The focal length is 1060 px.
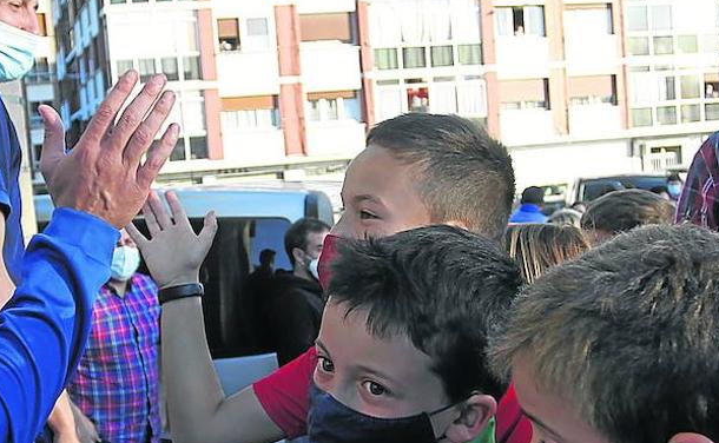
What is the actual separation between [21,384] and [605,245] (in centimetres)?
89

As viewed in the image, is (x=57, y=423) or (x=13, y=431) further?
(x=57, y=423)

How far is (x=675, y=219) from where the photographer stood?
3782mm

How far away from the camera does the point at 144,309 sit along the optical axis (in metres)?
5.07

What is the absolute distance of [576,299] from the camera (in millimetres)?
1552

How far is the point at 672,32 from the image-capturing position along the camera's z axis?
46600 mm

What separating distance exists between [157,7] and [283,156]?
741cm

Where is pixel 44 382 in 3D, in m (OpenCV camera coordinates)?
(-0.45, 0.23, 1.48)

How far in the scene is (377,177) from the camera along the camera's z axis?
2440mm

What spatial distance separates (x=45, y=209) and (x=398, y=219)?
8198mm

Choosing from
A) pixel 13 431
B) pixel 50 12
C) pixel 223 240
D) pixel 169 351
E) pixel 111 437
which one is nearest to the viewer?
pixel 13 431

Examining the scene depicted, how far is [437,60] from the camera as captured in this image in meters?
43.4

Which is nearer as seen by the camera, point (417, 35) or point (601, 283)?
point (601, 283)

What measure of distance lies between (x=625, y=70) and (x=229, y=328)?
140ft

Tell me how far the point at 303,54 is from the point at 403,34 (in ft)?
13.7

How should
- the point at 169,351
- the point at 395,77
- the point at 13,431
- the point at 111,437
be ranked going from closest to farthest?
the point at 13,431 < the point at 169,351 < the point at 111,437 < the point at 395,77

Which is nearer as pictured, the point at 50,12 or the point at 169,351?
the point at 169,351

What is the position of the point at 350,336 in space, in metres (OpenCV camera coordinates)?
(-0.02, 0.21, 1.93)

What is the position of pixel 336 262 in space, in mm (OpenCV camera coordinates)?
(-44, 77, 2019)

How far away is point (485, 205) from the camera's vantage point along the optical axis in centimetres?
255

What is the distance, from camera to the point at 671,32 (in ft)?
153

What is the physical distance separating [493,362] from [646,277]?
259 mm

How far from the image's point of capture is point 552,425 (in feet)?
5.07
